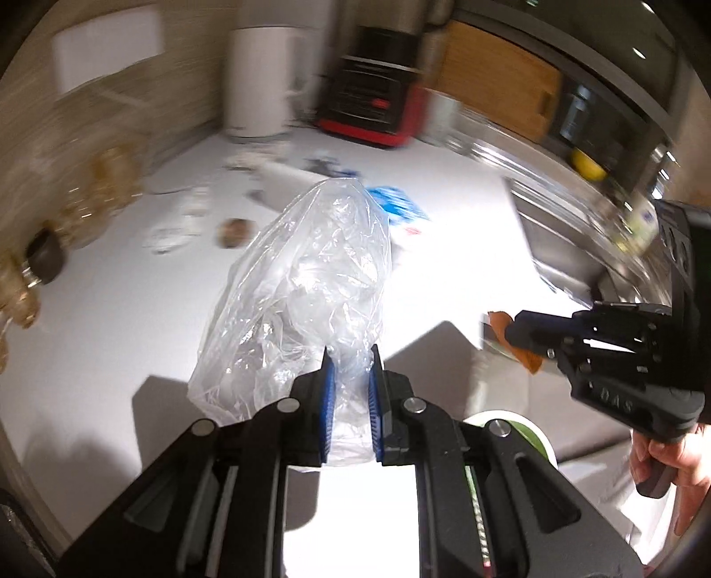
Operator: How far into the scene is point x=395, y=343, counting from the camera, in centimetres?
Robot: Looks like 24.0 cm.
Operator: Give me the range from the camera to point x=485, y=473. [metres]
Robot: That's 0.054 m.
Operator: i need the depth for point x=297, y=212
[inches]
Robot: Maybe 4.6 in.
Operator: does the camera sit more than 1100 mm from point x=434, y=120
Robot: Nope.
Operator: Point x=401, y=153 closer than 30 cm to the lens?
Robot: Nope.
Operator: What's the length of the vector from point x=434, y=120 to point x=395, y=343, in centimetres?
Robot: Roughly 56.5 cm in a straight line.
